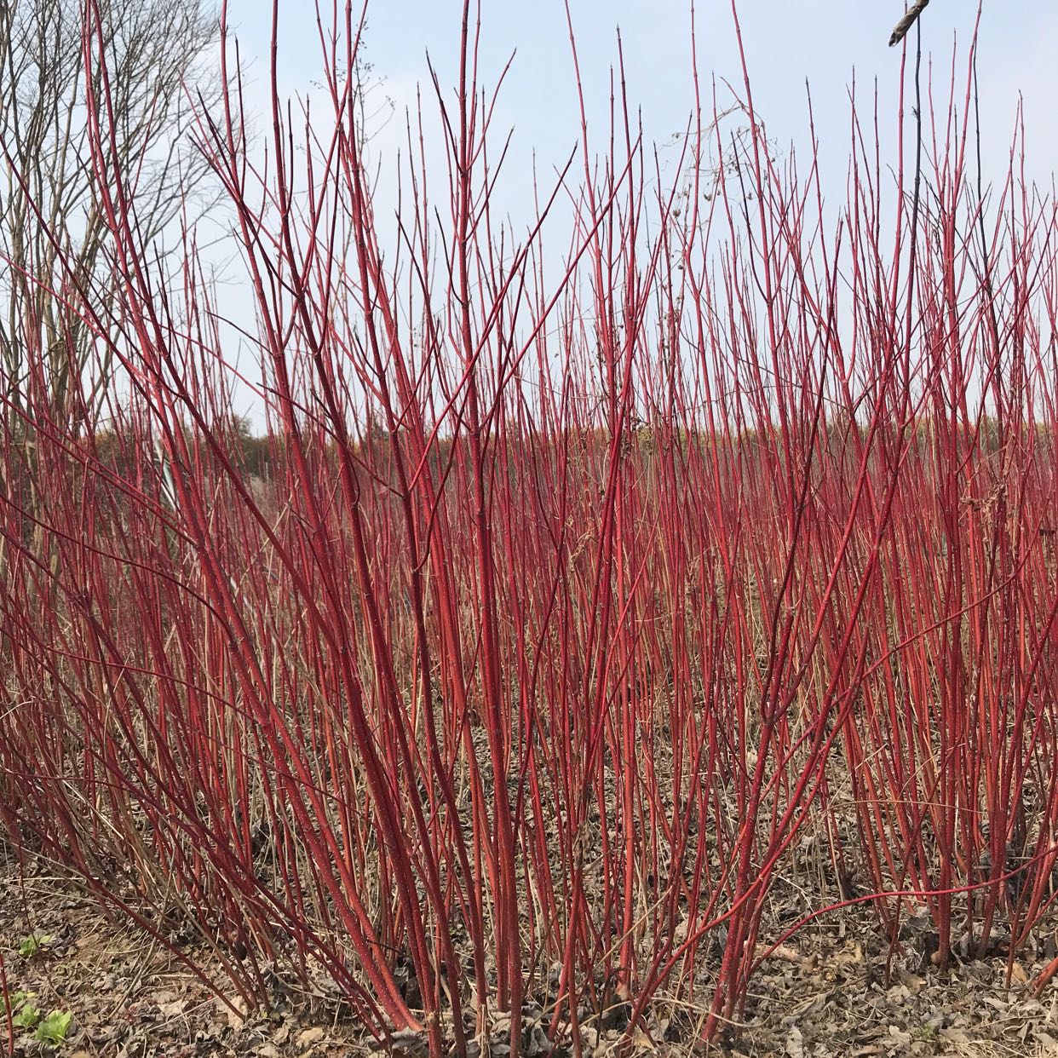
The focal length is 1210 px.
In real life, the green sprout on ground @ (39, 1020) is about 0.11 metres long.
